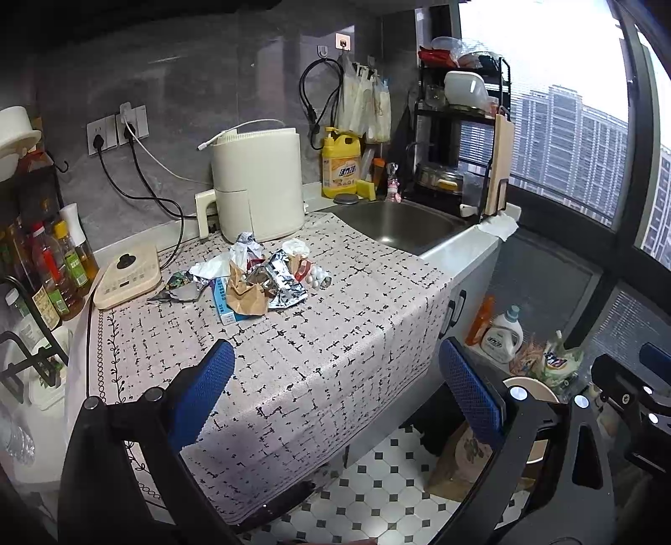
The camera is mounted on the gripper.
(1) In this picture, how far from the camera is the spot at (126, 359), in centimeters? Just the number.
Solution: 28.0
(2) In this picture, how far from the camera is the spot at (393, 122), in centimeters? Just the number.
Solution: 85.3
(3) In this picture, how far from the camera is the spot at (524, 163), in centimeters? Just the number.
Solution: 69.6
